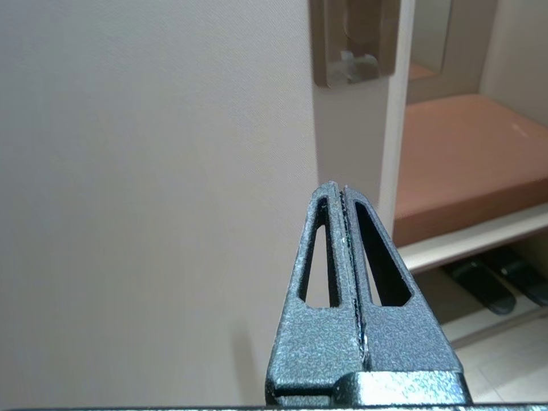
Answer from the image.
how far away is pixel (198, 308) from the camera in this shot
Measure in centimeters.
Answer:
Looks like 43.8 cm.
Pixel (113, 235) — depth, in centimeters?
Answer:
That's 35.6 cm.
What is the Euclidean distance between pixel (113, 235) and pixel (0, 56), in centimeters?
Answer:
I get 16.1 cm.
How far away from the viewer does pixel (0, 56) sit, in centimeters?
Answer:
Pixel (0, 56) sits about 26.0 cm away.
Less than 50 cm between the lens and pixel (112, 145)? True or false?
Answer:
true
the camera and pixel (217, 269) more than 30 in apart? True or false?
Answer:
false
